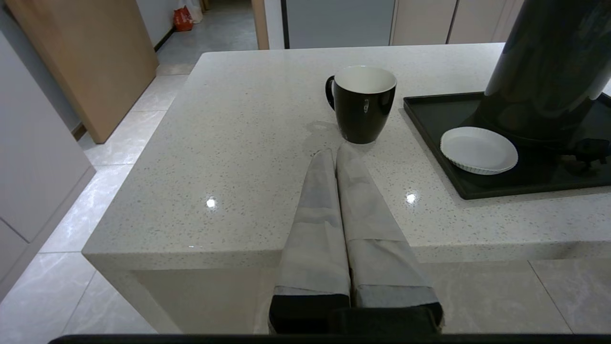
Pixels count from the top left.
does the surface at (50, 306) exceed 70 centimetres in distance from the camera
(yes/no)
Yes.
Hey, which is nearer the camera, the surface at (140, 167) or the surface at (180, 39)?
The surface at (140, 167).
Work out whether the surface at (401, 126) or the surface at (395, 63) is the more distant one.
The surface at (395, 63).
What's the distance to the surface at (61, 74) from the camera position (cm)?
159.2 centimetres.
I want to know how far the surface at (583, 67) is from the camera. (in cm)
38.6 centimetres.
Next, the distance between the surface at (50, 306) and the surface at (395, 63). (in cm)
144.4 centimetres.
